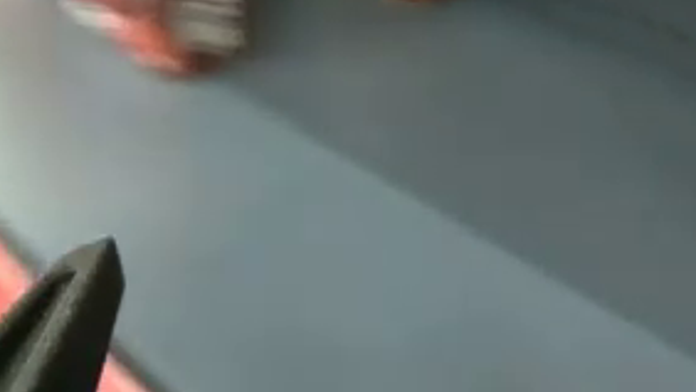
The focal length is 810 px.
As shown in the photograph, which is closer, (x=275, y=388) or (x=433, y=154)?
(x=275, y=388)

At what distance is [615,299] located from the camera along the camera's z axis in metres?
0.276

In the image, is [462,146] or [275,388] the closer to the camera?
[275,388]

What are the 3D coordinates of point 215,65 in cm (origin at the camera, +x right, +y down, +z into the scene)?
(-6.2, -6.1, 40.0)

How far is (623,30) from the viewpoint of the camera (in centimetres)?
41.6

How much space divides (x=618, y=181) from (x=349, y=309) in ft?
0.434

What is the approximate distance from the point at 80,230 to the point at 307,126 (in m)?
0.108

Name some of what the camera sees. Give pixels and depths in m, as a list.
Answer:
- shelf board (457,269): 0.290 m

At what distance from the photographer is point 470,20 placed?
44.1 centimetres

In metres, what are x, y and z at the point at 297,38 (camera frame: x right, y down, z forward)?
(-0.025, -0.079, 0.428)

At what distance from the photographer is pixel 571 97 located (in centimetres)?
38.2

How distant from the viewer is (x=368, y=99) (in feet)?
1.251

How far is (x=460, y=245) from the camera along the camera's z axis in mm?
301

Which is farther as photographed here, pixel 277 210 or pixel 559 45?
pixel 559 45

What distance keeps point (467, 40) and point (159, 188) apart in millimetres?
182

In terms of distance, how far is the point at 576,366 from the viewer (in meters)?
0.252

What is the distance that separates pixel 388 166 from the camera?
1.119 feet

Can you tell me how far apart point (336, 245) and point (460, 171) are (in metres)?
0.068
